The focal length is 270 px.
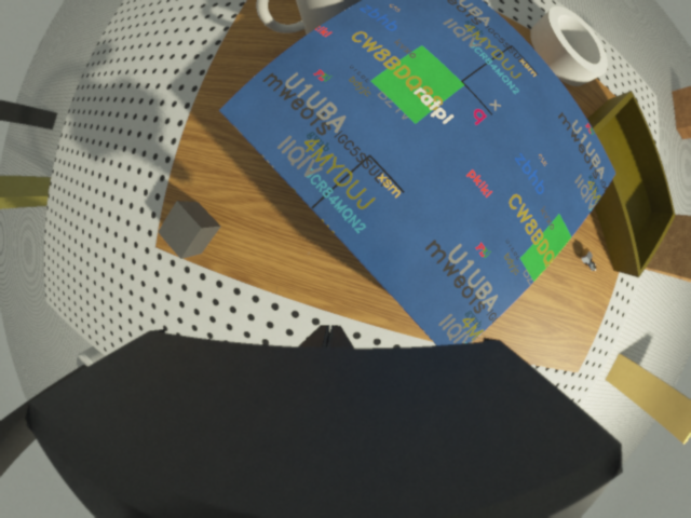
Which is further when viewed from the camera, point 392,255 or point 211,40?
point 211,40

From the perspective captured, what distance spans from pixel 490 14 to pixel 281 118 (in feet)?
0.624

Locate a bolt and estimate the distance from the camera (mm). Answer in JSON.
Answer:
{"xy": [586, 258], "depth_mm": 234}

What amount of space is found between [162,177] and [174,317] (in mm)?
170

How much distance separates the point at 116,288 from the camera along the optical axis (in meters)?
0.280

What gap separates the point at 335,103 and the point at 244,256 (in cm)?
17.8

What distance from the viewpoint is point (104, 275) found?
0.279m

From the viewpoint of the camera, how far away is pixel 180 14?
8.49 inches

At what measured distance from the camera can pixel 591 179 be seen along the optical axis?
0.477 feet

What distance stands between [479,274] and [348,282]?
13.4 cm

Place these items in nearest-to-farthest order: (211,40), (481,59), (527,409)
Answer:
1. (527,409)
2. (481,59)
3. (211,40)

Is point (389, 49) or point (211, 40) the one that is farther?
point (211, 40)

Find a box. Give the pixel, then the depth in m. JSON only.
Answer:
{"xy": [430, 152], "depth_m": 0.151}

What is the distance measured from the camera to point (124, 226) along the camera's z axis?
0.872 ft

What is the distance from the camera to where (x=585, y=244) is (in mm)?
245

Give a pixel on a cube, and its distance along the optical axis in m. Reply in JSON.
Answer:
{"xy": [188, 229], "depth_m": 0.221}

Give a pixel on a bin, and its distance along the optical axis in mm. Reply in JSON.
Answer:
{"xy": [632, 186], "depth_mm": 223}

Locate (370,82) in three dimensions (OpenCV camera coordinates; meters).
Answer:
(0.016, -0.112, 0.145)

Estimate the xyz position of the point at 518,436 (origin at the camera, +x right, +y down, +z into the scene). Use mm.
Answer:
(28, 28, 30)

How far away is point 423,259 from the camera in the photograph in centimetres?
16.1

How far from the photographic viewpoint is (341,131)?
151 mm
